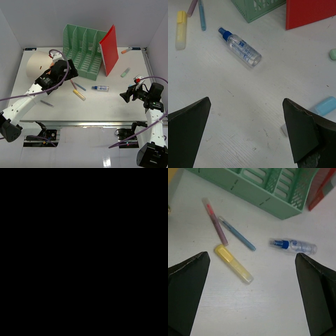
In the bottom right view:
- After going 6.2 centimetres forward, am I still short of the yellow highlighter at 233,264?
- yes
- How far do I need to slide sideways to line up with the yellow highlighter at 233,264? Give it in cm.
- 5.2 centimetres to the left
